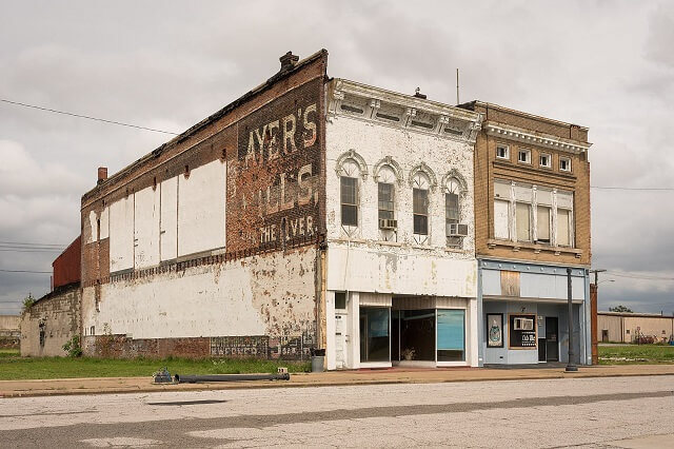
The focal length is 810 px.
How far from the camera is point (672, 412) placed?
15445 mm

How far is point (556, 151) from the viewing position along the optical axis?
40.3 meters

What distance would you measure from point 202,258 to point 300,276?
9692 millimetres

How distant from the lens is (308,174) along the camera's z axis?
3250 centimetres

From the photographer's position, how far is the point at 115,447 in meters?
10.2

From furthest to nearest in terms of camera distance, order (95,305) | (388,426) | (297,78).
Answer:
(95,305), (297,78), (388,426)

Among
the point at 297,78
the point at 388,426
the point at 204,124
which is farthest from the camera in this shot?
the point at 204,124

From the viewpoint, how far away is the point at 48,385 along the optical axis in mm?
20656

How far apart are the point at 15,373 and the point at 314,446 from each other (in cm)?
2141

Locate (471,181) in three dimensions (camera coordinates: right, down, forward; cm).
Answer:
(607, -193, 3656)

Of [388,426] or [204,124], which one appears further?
[204,124]

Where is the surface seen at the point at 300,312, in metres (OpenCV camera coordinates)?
(-1.45, 3.50, 32.22)

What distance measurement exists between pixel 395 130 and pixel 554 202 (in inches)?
417

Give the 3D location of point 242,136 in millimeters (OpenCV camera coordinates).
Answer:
(-4415, -4119, 37906)

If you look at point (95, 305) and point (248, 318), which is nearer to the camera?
point (248, 318)

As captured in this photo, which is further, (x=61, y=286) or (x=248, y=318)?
(x=61, y=286)

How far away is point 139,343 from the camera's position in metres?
46.7

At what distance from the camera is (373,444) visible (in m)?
10.7

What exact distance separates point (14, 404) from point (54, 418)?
3585mm

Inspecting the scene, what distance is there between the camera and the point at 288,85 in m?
34.1

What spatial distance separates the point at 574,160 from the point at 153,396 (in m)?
28.7

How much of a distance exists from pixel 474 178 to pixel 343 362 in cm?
1080

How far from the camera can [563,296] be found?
1582 inches
